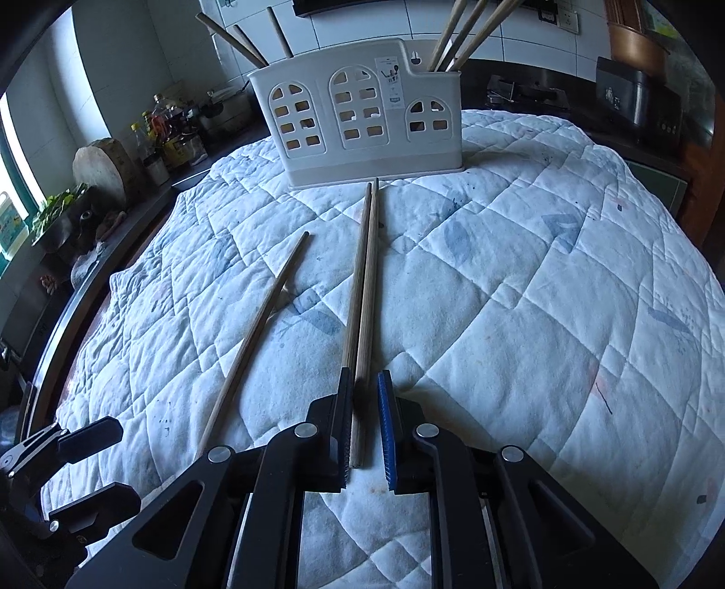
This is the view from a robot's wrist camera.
[request] Please tell me the depth of the white utensil holder at [363, 127] as seen from the camera. No need to be exact. Say it as you would aloud.
[reply] Twenty-two centimetres
[request] Depth estimate for pixel [257, 403], please. No need to be exact. Say it as you would aloud.
[reply] Fourteen centimetres
[request] In this image, is the single chopstick at [254, 345] over 6.8 centimetres away from the camera?
[reply] Yes
[request] Which of these is closer to the viewer: pixel [333, 149] or pixel [146, 367]?
[reply] Pixel [146, 367]
[request] In this picture, how far from the camera is pixel [258, 401]? No need to be exact. Say it as you would aloud.
[reply] Fourteen centimetres
